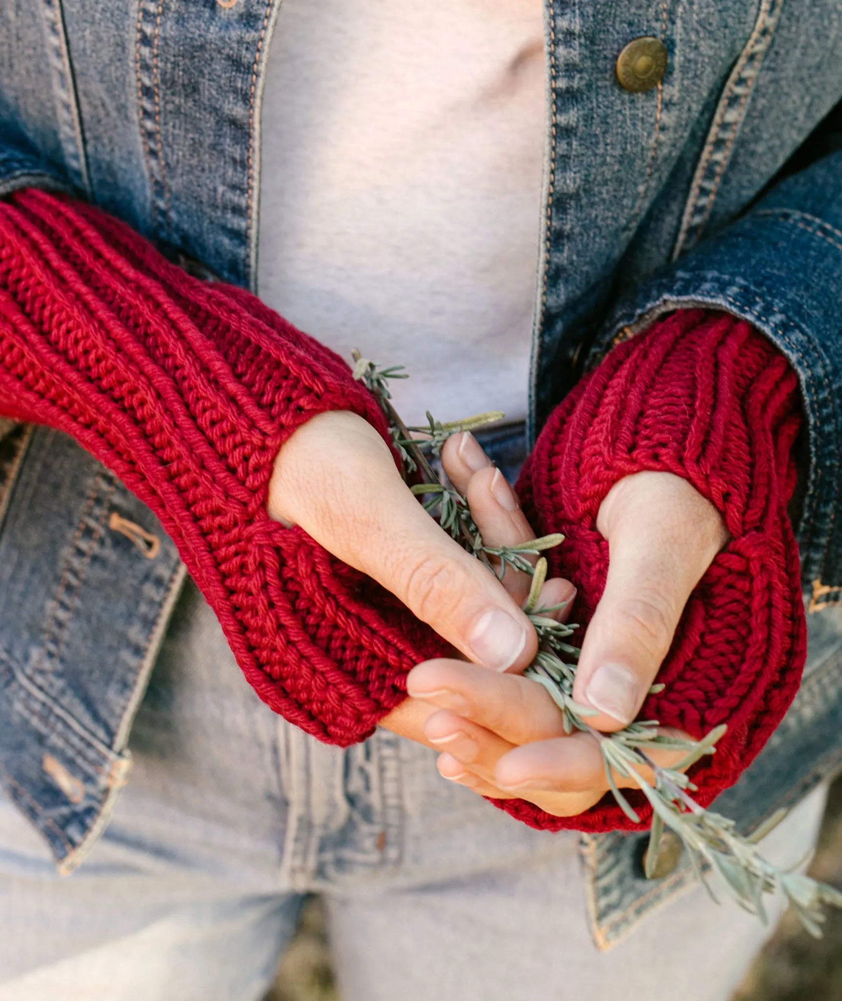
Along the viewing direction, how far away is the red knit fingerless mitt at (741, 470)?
33 centimeters.
